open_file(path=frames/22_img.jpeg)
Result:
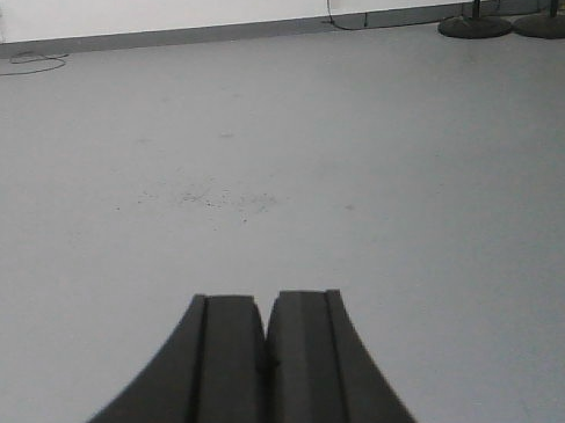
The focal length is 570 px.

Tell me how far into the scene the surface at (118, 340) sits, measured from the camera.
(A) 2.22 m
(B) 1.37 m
B
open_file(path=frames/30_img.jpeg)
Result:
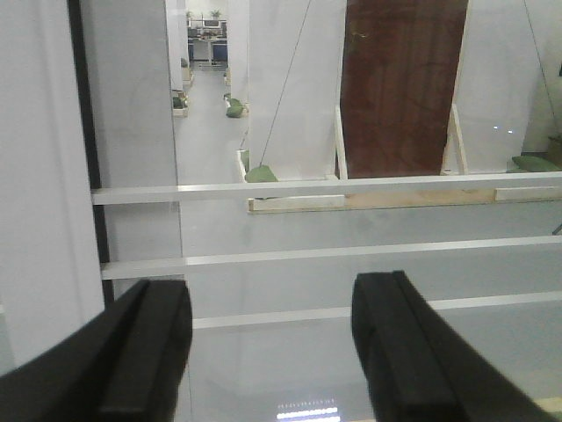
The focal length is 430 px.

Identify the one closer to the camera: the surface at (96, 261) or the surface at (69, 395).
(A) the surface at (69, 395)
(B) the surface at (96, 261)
A
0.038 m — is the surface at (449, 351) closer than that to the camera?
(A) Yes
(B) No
B
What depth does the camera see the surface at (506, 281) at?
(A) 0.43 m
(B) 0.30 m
A
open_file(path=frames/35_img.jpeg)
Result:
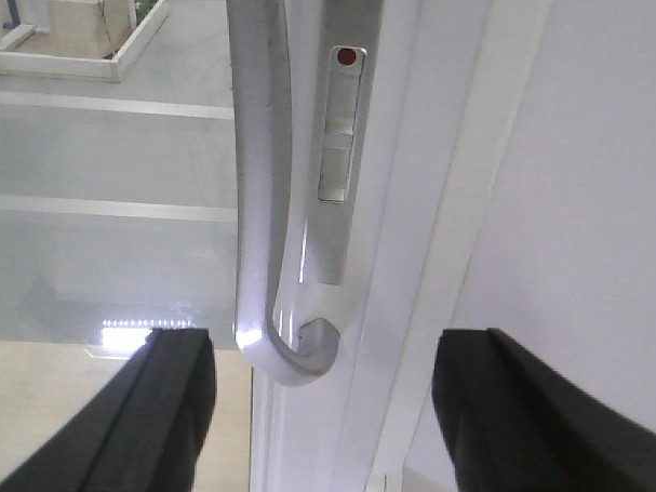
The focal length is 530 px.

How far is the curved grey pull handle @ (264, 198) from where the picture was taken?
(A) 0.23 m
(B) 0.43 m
A
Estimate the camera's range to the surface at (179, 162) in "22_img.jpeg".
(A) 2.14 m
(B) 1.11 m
A
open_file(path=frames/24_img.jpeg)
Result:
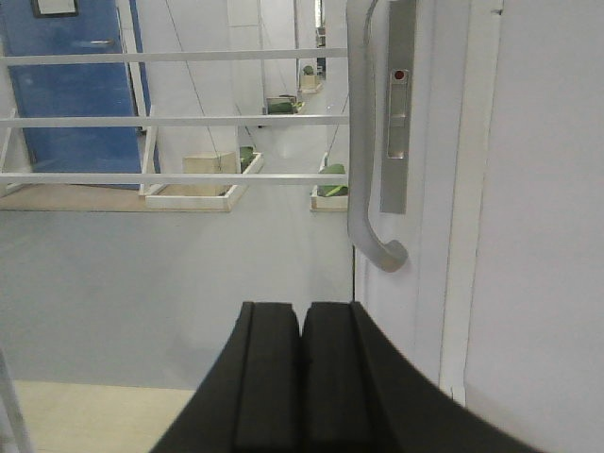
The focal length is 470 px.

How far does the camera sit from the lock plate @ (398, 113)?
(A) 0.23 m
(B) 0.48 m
B
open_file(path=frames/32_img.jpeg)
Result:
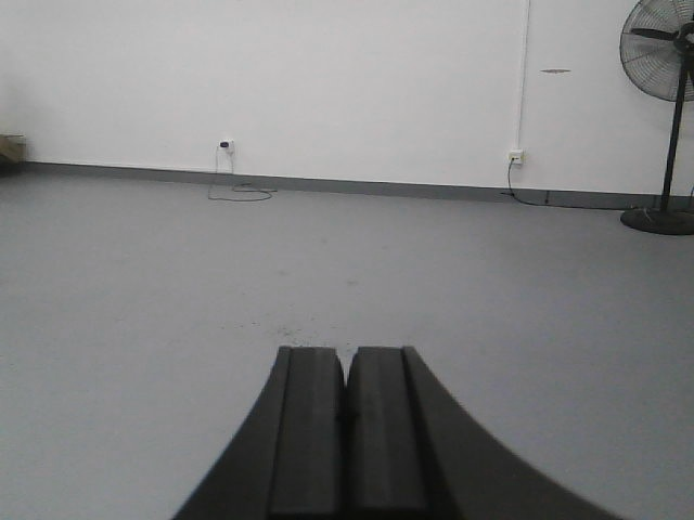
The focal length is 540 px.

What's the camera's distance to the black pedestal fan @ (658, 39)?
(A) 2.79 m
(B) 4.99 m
A
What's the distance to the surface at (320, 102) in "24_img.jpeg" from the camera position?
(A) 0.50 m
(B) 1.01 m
A
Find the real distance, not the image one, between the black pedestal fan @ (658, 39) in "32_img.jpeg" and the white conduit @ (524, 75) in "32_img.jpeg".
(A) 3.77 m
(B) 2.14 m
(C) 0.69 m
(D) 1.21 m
C
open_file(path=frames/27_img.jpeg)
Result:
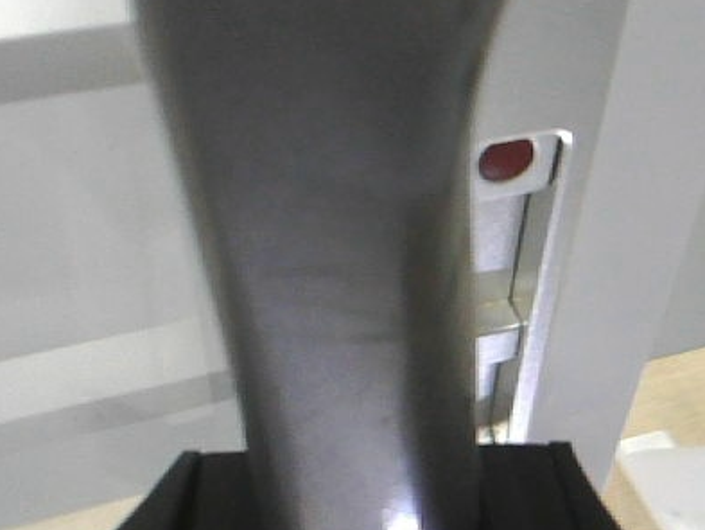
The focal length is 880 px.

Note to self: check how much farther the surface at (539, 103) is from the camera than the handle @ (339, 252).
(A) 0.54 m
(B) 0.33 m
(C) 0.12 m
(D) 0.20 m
C
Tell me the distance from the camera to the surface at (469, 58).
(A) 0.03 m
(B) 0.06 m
B
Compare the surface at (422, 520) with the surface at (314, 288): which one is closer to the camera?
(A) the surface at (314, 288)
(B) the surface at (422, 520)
A
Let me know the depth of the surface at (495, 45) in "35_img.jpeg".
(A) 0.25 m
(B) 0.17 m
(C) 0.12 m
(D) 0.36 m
A
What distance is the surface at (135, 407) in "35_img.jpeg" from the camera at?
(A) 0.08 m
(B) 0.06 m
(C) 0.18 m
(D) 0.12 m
A
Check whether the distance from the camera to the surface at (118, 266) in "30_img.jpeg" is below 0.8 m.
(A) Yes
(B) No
A
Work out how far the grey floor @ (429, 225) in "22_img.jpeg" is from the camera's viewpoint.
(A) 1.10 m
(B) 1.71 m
B
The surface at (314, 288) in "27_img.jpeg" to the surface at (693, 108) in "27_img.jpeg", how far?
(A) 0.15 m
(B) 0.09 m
A
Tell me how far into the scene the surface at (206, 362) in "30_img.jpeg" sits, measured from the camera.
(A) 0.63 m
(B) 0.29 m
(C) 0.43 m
C
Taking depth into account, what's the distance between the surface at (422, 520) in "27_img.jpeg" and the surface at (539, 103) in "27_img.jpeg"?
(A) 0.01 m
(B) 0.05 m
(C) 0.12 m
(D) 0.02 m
C
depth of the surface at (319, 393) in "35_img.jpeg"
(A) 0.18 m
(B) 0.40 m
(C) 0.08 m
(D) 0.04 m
B
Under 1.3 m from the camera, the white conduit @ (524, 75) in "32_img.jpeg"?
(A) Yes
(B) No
B
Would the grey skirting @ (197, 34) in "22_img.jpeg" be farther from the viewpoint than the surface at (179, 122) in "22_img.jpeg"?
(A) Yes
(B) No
A
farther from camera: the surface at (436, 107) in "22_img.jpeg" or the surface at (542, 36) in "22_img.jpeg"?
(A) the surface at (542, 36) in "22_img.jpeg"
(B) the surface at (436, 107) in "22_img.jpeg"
A
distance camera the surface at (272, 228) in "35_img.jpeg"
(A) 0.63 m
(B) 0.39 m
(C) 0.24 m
C
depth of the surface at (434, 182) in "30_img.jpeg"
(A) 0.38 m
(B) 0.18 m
A
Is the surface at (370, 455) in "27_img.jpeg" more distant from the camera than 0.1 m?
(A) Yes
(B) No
B
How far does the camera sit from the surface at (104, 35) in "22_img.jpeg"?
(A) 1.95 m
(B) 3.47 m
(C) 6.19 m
B
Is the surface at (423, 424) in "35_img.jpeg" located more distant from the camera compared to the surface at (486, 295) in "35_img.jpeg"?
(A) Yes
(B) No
A
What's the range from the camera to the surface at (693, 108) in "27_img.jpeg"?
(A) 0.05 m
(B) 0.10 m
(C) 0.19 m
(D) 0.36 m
C
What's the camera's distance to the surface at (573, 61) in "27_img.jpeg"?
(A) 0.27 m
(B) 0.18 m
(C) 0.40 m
B
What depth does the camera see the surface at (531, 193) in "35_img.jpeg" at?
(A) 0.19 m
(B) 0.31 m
B
